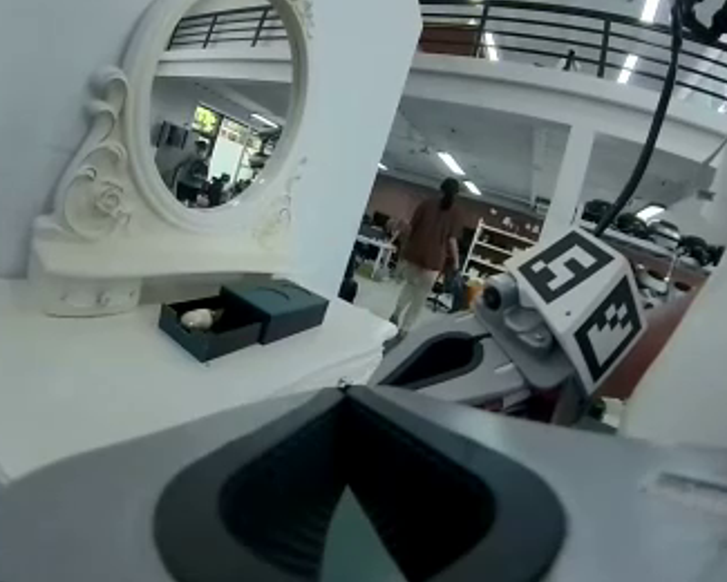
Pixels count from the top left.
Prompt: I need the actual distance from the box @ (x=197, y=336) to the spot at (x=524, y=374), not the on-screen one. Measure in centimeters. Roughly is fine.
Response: approximately 52 cm

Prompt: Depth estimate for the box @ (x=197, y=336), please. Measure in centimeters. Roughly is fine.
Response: approximately 55 cm

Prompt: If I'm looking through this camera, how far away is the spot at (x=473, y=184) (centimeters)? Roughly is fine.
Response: approximately 586 cm

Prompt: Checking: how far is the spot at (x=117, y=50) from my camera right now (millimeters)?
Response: approximately 450 mm

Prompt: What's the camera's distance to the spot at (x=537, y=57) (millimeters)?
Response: approximately 3559 mm

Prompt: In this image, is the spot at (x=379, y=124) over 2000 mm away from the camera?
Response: no

